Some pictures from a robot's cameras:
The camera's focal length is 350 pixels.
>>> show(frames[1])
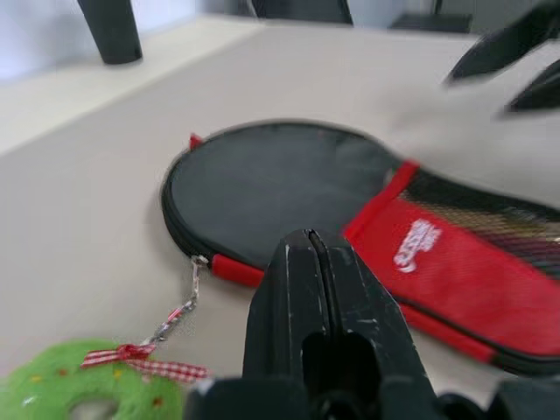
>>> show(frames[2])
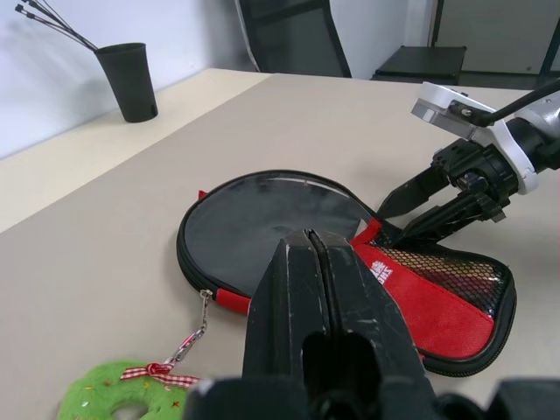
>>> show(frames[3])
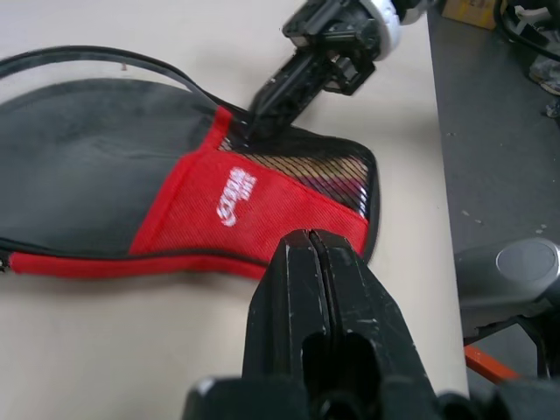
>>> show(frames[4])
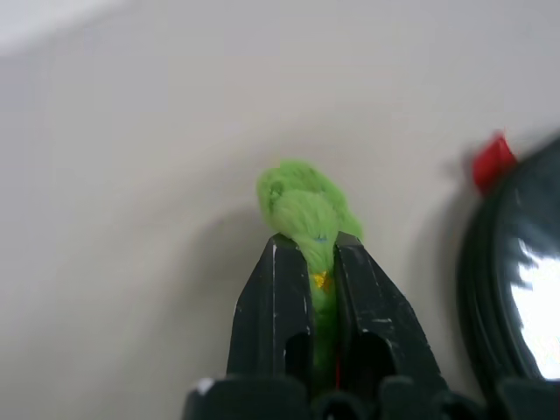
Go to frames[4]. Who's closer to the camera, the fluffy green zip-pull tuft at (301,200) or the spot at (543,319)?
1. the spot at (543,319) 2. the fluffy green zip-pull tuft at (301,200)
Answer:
2
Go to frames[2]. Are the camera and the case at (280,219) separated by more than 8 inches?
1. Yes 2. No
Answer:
1
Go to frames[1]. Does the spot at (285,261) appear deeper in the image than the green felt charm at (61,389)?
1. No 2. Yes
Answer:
1
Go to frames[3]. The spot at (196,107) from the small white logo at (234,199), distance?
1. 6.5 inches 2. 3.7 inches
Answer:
2
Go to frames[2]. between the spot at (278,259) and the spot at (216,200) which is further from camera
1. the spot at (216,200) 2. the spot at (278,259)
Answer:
1
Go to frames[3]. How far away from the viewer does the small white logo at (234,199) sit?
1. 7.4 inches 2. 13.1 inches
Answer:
1
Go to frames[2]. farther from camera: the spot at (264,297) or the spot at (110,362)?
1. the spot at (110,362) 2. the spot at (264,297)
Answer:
1
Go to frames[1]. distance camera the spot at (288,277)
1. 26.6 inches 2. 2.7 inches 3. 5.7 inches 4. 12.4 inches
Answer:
2
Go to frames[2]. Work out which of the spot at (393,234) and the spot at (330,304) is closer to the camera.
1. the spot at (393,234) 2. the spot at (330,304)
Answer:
2
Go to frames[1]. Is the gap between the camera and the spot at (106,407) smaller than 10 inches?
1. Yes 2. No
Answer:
1
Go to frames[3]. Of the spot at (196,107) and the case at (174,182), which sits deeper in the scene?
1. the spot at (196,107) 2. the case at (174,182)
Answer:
1
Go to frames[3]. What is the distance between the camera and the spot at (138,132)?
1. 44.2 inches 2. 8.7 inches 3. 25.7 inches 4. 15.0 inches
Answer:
2
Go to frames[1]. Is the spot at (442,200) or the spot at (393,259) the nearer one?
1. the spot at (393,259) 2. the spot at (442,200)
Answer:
1
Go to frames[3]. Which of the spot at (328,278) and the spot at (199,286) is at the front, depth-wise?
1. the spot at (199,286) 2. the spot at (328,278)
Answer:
2
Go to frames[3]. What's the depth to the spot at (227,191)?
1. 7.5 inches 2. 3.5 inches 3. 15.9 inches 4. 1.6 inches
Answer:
1
